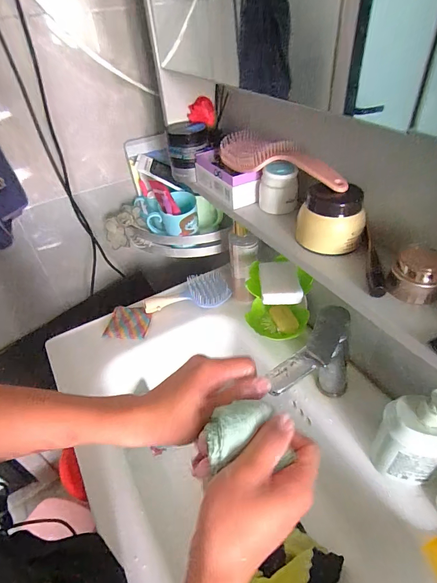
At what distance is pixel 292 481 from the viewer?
249mm

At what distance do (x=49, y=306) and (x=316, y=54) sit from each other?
3.260ft

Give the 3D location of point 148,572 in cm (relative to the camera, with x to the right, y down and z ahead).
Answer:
(-8.5, 34.3, 40.8)

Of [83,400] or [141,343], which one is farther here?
[141,343]

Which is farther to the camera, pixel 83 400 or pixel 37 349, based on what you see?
pixel 37 349

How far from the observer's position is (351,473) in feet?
1.63

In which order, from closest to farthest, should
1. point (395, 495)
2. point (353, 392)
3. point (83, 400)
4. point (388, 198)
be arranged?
point (83, 400) → point (388, 198) → point (395, 495) → point (353, 392)

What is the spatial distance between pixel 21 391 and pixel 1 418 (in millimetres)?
32

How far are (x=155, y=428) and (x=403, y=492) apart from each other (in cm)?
36.9

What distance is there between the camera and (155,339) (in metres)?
0.69

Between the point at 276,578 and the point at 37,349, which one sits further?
the point at 37,349

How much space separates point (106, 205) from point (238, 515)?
711mm

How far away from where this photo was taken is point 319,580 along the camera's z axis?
445 millimetres

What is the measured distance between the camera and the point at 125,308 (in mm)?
742

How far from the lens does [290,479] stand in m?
0.25

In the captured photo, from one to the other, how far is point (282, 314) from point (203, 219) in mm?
284

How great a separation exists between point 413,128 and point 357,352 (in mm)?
384

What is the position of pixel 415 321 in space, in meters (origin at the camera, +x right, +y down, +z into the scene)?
(0.194, 0.029, 0.328)

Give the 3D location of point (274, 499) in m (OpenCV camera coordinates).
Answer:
(0.040, 0.149, 0.239)

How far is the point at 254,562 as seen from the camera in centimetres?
23.2

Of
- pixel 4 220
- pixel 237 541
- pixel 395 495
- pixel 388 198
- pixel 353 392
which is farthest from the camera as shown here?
pixel 4 220

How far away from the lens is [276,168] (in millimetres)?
472

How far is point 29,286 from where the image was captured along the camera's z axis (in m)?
0.81
